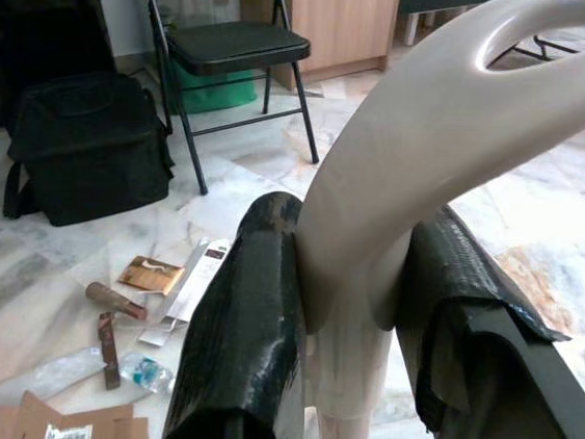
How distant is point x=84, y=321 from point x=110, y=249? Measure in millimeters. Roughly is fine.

226mm

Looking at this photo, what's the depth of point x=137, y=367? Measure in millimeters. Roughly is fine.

854mm

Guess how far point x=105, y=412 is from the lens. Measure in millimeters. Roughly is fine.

786mm

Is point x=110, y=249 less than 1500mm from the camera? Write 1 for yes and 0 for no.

1

